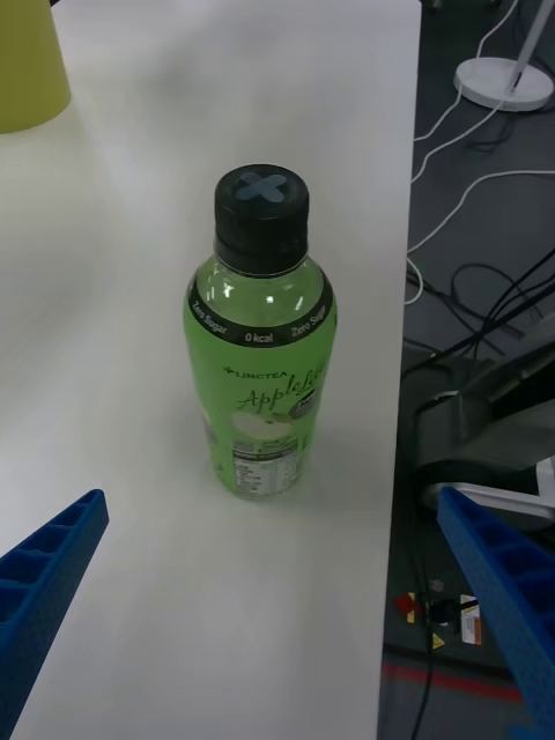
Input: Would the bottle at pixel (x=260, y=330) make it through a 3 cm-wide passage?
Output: no
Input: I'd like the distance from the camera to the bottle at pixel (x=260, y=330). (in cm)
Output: 16.0 cm
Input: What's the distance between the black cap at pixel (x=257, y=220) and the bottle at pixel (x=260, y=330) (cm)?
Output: 4.0 cm
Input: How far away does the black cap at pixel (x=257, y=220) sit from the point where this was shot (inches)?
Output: 5.3 in
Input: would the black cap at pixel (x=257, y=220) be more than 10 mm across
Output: yes
